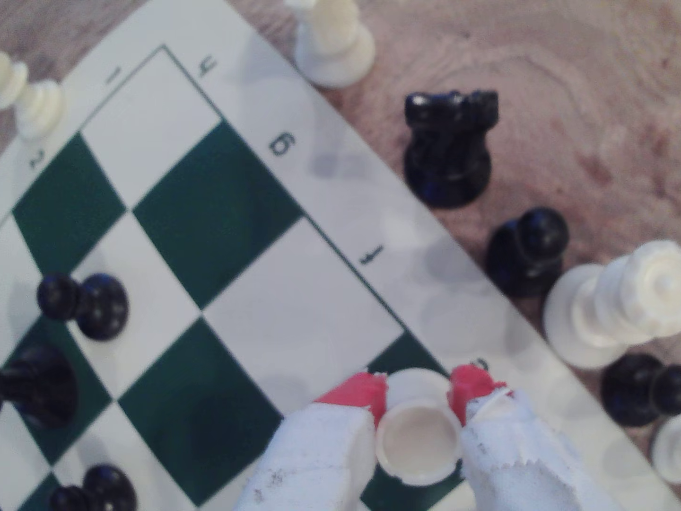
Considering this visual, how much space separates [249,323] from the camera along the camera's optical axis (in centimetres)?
14.4

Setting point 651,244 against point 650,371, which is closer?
point 651,244

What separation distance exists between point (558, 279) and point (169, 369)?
0.10 m

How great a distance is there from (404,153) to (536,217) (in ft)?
0.15

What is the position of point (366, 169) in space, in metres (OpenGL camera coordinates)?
(0.006, 0.022, -0.146)

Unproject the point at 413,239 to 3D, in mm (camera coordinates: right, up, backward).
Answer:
(18, 4, -142)

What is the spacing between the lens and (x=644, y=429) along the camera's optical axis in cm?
12.5

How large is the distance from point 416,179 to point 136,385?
0.301ft

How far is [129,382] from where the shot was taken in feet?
0.48

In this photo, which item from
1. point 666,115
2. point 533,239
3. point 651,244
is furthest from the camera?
point 666,115

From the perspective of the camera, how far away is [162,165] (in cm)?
15.6

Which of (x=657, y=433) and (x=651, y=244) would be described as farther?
(x=657, y=433)

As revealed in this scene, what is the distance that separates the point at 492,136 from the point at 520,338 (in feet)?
0.17

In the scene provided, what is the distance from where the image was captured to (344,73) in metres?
0.15

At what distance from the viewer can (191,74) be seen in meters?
0.16

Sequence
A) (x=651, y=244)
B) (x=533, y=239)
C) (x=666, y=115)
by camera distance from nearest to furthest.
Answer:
1. (x=651, y=244)
2. (x=533, y=239)
3. (x=666, y=115)

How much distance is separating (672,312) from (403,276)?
0.228 feet

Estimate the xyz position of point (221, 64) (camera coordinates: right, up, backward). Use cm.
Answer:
(-3.6, 5.6, -15.9)

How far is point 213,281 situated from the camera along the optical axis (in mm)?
147

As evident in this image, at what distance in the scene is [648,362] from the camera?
12.1 cm

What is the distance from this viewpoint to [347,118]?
5.95 inches

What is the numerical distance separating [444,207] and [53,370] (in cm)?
11.7
